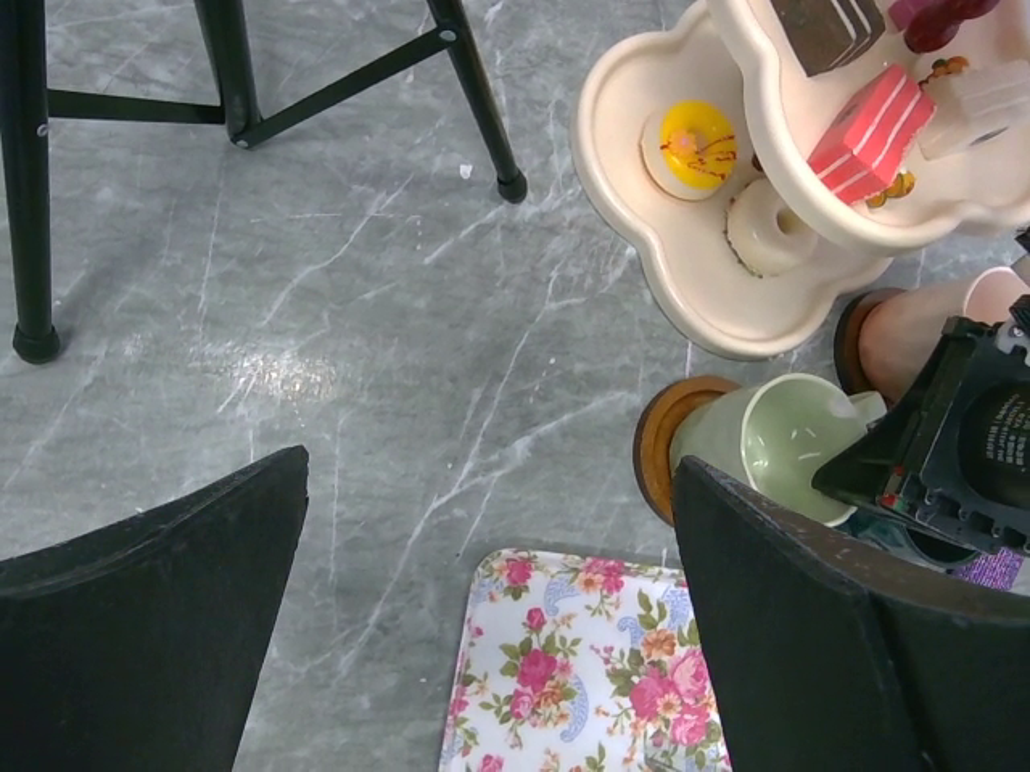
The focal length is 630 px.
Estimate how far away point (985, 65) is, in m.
0.352
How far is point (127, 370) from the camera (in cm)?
33.7
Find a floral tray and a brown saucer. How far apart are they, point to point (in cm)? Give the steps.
Floral tray: pixel (581, 676), depth ≈ 39.4 cm
Brown saucer: pixel (678, 401), depth ≈ 42.7 cm
Offset in the image plane ≈ 18.6 cm
Depth offset = 42.7 − 39.4 = 3.3 cm
Distance = √(offset in the image plane² + depth offset²) = √(18.6² + 3.3²) = 18.9 cm
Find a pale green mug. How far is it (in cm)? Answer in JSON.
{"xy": [770, 433], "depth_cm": 39.1}
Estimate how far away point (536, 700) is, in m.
0.383
